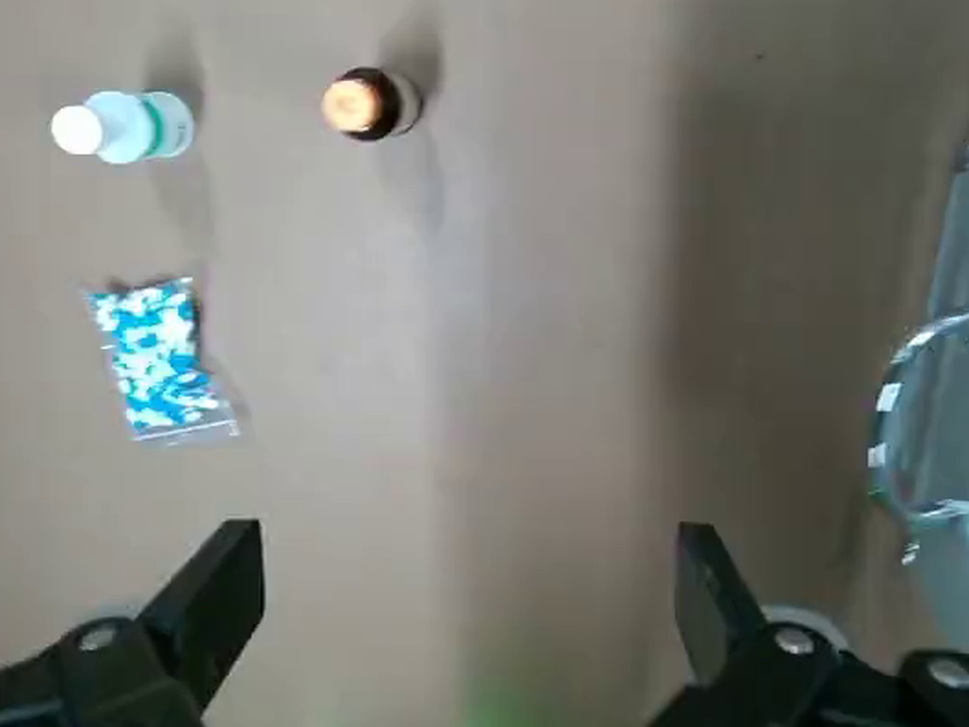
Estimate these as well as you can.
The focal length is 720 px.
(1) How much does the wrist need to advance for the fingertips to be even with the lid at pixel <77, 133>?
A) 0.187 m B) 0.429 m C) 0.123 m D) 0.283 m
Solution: D)
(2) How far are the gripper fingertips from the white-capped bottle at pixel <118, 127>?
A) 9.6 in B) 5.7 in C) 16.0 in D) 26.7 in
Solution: C)
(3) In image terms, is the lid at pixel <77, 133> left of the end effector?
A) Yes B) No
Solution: A)
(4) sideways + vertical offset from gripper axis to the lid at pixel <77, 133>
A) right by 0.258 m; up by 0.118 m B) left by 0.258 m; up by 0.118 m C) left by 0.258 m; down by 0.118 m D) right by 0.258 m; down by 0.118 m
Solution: B)
